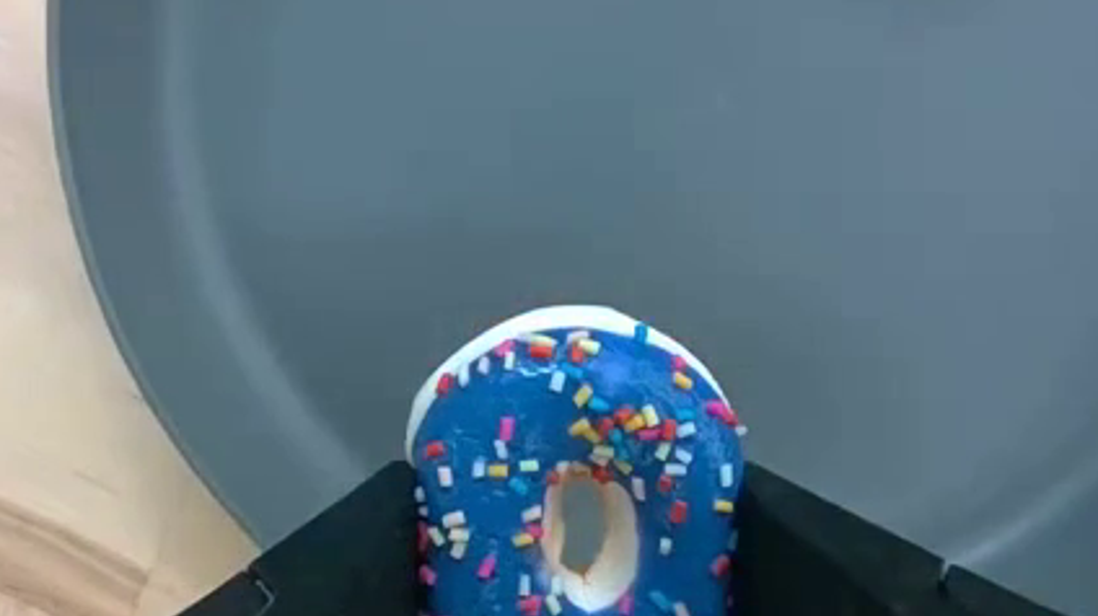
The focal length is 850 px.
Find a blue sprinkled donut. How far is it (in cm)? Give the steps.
Pixel: (571, 405)
Opposite edges: (420, 511), (732, 534)
Size in the image = √((732 - 420)² + (534 - 511)²) = 313 px
Physical size ≈ 3.5 cm
Depth = focal length × physical size / size in the image = 850 × 3.5 / 313 = 9.5 cm
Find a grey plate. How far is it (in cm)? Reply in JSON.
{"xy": [910, 138], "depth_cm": 13.5}
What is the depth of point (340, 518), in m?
0.086
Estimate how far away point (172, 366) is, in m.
0.128
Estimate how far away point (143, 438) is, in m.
0.147
